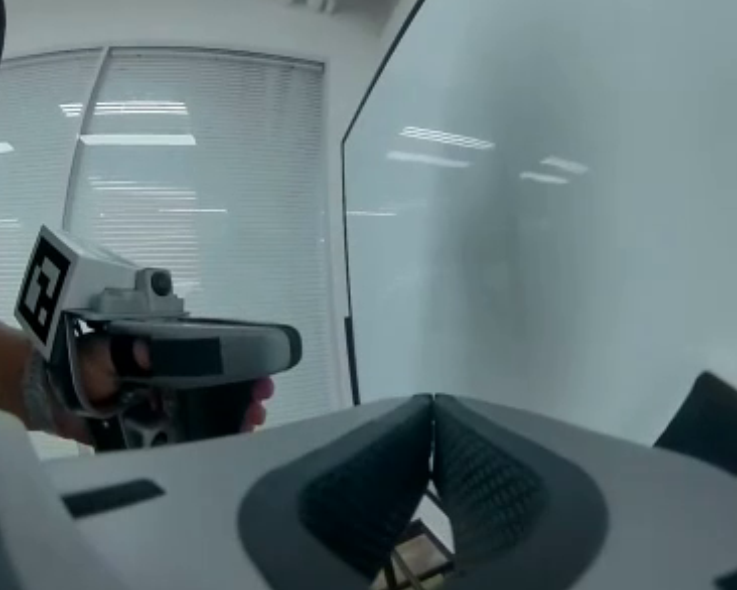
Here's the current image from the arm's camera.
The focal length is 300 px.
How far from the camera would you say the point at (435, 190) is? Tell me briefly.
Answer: Measured from the camera, the point at (435, 190) is 42.4 centimetres away.
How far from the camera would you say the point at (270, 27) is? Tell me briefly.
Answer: Measured from the camera, the point at (270, 27) is 122.5 centimetres away.
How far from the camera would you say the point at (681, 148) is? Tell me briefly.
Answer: Measured from the camera, the point at (681, 148) is 11.5 centimetres away.
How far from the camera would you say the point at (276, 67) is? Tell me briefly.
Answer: Measured from the camera, the point at (276, 67) is 125.6 centimetres away.
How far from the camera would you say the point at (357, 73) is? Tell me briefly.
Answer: Measured from the camera, the point at (357, 73) is 136.2 centimetres away.
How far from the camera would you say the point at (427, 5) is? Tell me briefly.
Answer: Measured from the camera, the point at (427, 5) is 37.9 centimetres away.
